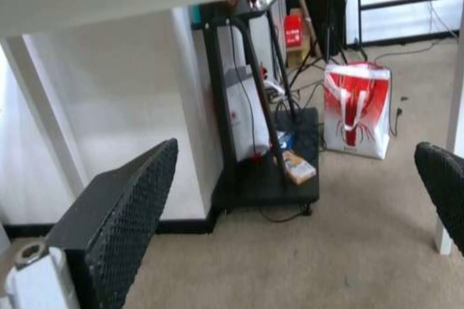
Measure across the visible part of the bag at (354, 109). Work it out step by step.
Real span ≈ 27.2 cm
Edge pixels: (324, 109), (389, 110)
Apparent span = √((389 − 324)² + (110 − 109)²) = 65 px
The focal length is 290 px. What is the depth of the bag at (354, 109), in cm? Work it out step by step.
Distance from the camera = focal length × real span ÷ apparent span = 290 × 27.2 ÷ 65 = 121.4 cm
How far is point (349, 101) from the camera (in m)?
1.23
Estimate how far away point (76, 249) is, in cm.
6.4
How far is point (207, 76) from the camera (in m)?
1.10
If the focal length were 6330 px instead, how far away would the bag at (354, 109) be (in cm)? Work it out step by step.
Distance from the camera = focal length × real span ÷ apparent span = 6330 × 27.2 ÷ 65 = 2648.9 cm
